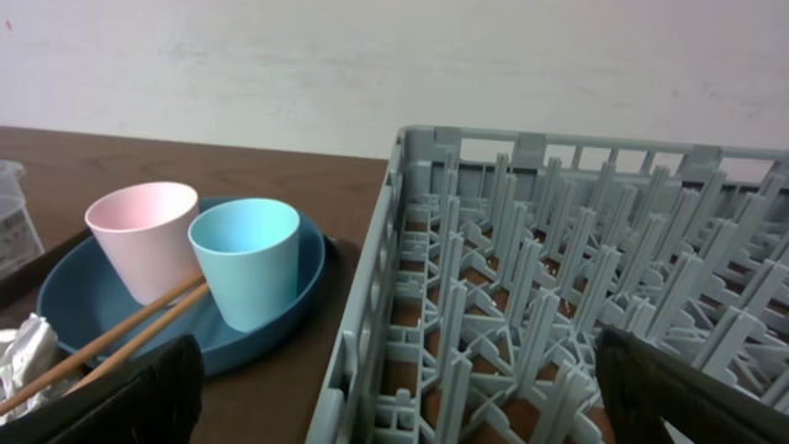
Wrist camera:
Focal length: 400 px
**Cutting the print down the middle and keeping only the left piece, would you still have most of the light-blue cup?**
yes

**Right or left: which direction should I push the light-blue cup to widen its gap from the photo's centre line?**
left

